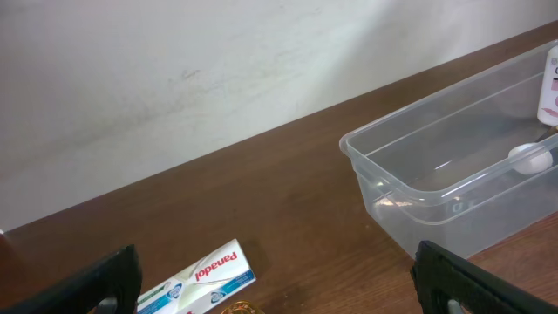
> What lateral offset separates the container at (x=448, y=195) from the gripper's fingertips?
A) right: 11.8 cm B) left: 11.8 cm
A) right: 11.8 cm
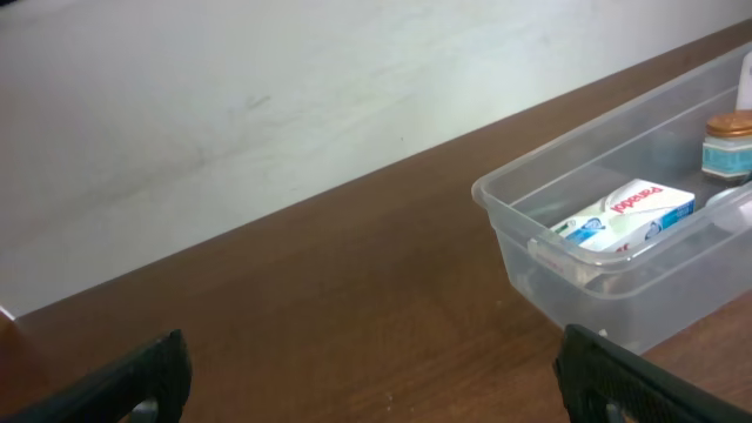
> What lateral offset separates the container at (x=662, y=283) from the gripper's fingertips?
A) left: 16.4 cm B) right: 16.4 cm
B) right: 16.4 cm
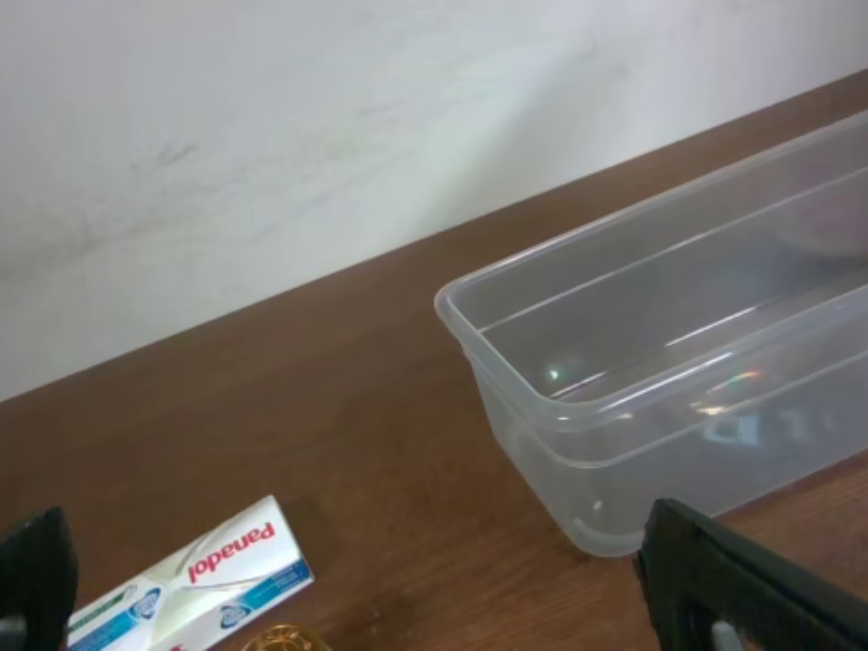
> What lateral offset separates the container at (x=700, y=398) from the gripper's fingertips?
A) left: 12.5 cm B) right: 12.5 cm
B) right: 12.5 cm
